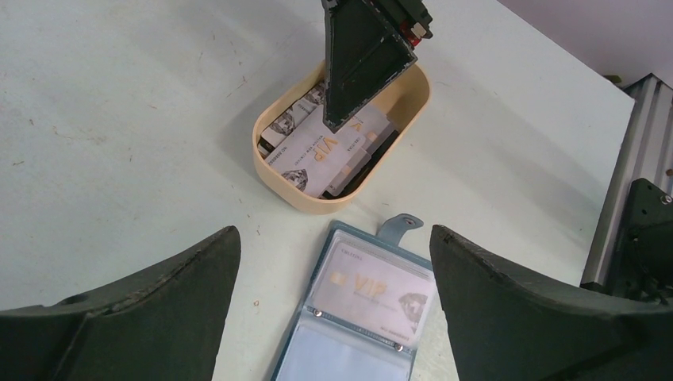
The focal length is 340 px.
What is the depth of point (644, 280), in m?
0.348
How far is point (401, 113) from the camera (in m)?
0.355
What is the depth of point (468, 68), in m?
0.419
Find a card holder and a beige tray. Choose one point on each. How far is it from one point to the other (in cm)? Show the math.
Card holder: at (365, 303), depth ≈ 26.9 cm
Beige tray: at (400, 101), depth ≈ 35.7 cm
Gap in the image plane ≈ 18.8 cm
Depth gap = 35.7 - 26.9 = 8.8 cm
Distance = √(gap in the image plane² + depth gap²) = √(18.8² + 8.8²) = 20.8 cm
